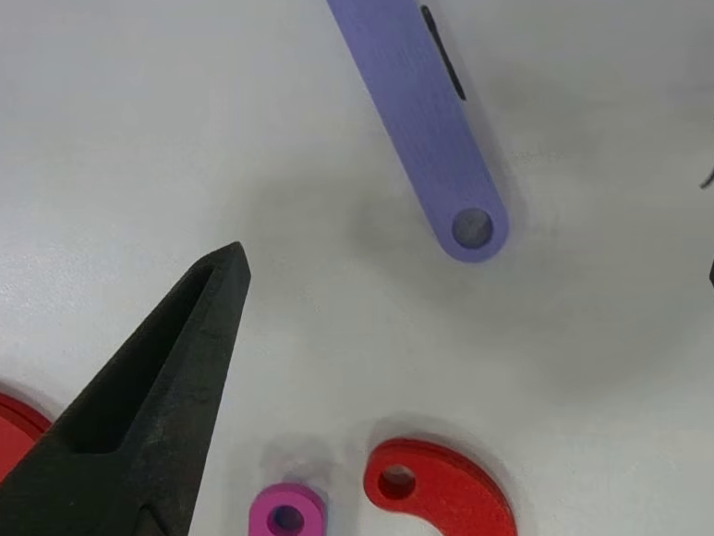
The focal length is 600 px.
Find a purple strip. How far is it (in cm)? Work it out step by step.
Pixel: (448, 201)
Edge pixels: (381, 116), (452, 83)
Size in the image = sqrt((452 - 381)^2 + (116 - 83)^2) = 78 px
Actual size: about 1.8 cm
Distance = focal length * actual size / size in the image = 600 * 1.8 / 78 = 13.8 cm
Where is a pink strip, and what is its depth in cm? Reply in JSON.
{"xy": [287, 518], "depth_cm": 16.2}
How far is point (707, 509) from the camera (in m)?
0.167
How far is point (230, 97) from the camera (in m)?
0.146
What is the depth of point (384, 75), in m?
0.137
